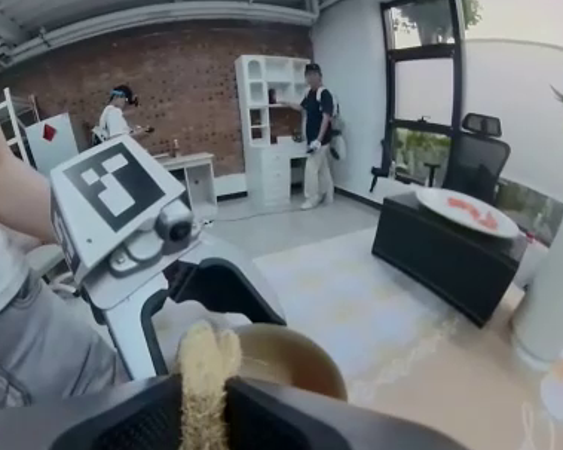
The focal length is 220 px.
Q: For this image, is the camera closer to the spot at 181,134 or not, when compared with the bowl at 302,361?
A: No
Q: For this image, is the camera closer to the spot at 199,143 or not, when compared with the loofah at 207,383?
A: No
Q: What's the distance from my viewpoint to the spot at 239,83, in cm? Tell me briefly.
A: The spot at 239,83 has a depth from the camera of 266.7 cm.
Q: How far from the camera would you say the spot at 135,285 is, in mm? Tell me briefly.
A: Relative to the camera, the spot at 135,285 sits at a depth of 115 mm.
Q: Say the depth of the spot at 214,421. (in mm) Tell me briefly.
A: From the lens, the spot at 214,421 is about 76 mm away.
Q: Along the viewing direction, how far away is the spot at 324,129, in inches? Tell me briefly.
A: The z-distance from the camera to the spot at 324,129 is 103.8 in.
